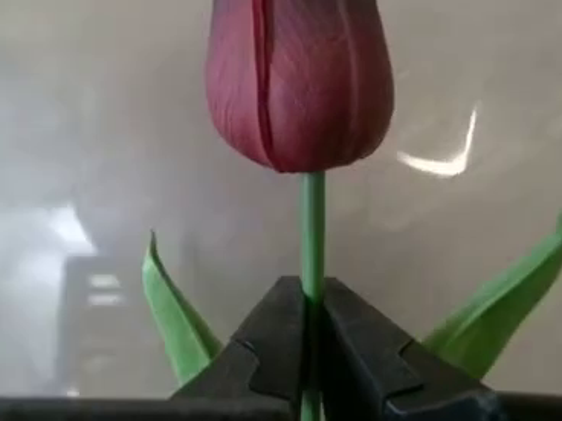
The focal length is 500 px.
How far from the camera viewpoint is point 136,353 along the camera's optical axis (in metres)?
0.125

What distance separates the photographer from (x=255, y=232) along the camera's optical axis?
12.8 centimetres

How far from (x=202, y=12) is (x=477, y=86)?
0.075 m

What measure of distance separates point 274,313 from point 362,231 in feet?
0.173

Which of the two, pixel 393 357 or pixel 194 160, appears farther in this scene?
pixel 194 160

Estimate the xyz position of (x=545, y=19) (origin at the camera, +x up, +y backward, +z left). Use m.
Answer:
(0.052, -0.135, -0.071)

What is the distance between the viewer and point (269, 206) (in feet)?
0.422

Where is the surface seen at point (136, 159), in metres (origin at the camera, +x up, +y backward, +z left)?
(0.013, -0.126, 0.037)

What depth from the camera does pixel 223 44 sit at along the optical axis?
86 mm

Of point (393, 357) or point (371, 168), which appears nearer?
point (393, 357)

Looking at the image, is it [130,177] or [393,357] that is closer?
[393,357]

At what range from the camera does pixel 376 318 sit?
8.3cm

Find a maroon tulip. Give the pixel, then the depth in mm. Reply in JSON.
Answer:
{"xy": [300, 51], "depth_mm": 80}

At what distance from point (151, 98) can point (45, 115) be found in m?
0.027

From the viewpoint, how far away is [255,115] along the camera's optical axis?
0.269 ft

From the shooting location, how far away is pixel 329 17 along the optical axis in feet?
0.264

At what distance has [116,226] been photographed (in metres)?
0.126

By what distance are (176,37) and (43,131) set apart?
4.2cm
